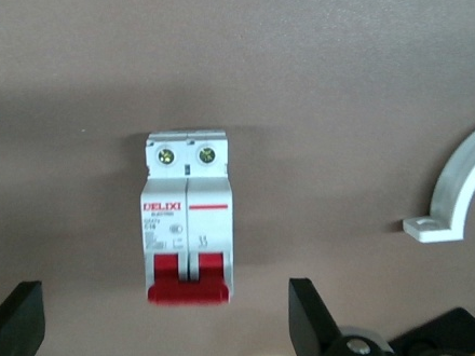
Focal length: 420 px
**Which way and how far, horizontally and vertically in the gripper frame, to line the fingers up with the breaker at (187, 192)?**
In the end effector's frame, pointing the fingers straight at the breaker at (187, 192) calls for a shift of 8mm to the right and 37mm up.

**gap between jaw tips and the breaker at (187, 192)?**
Measured at the fingertips, my distance to the breaker at (187, 192) is 38mm.

